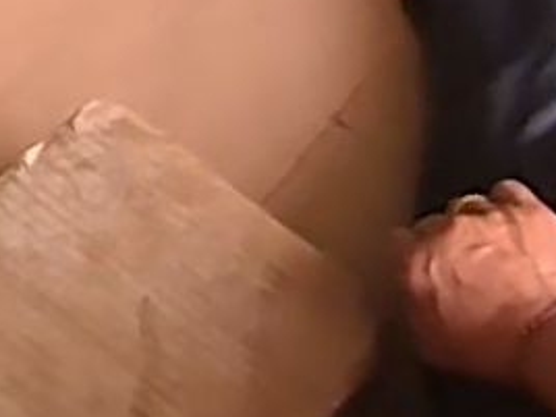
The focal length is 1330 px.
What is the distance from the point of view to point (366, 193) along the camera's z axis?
0.770m

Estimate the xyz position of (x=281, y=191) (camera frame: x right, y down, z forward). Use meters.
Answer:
(0.002, -0.010, 0.787)

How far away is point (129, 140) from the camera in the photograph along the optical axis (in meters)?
0.721

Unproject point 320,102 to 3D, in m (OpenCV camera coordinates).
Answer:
(0.026, -0.065, 0.824)

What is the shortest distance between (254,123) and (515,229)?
25.1 cm

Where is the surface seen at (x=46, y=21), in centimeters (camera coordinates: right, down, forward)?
(-14.3, -11.8, 86.0)

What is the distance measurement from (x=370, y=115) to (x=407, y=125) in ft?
0.077

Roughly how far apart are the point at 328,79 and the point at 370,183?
0.285 feet

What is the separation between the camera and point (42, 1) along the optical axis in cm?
86.6

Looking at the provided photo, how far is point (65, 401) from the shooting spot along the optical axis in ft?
2.176

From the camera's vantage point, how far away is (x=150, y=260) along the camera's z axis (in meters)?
0.689

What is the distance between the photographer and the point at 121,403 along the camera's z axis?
659 mm

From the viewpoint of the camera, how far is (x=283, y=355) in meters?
0.666

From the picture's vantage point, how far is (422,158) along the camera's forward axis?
0.779 metres

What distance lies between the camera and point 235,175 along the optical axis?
2.666ft

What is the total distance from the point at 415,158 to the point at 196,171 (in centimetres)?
14.2
